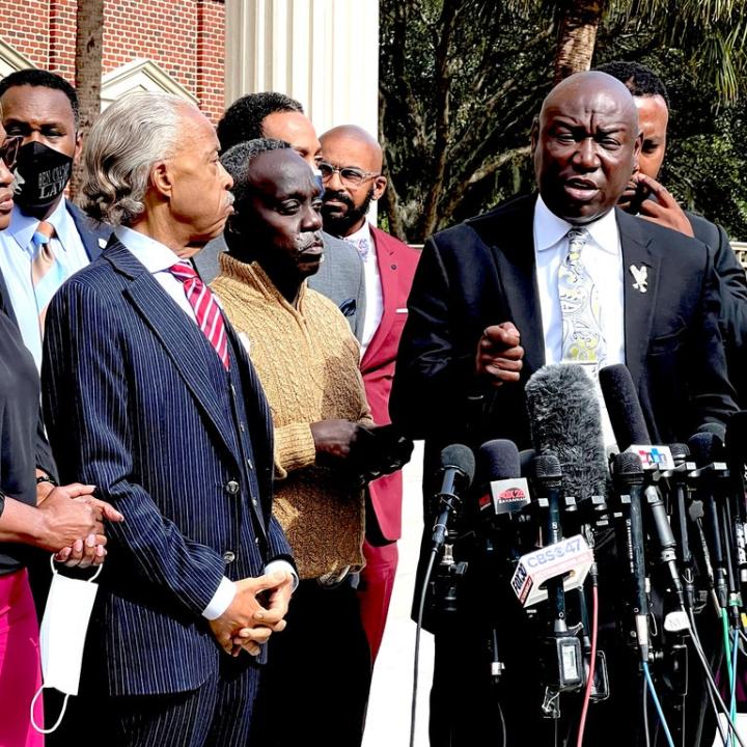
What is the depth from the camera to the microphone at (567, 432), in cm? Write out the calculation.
Edge pixels: (560, 364), (577, 501)
True size parallel to the image plane ≈ 32.5 cm
Apparent size = sqrt((577 - 560)^2 + (501 - 364)^2) = 138 px
Focal length ≈ 1470 px
Distance = focal length * true size / apparent size = 1470 * 32.5 / 138 = 346.2 cm
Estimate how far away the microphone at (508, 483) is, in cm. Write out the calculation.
Edge pixels: (504, 439), (505, 517)
True size parallel to the image plane ≈ 17.7 cm
Apparent size = sqrt((505 - 504)^2 + (517 - 439)^2) = 78 px
Distance = focal length * true size / apparent size = 1470 * 17.7 / 78 = 333.6 cm
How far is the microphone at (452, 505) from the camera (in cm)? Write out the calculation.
Edge pixels: (457, 443), (437, 554)
True size parallel to the image plane ≈ 25.0 cm
Apparent size = sqrt((457 - 437)^2 + (554 - 443)^2) = 113 px
Distance = focal length * true size / apparent size = 1470 * 25.0 / 113 = 325.2 cm
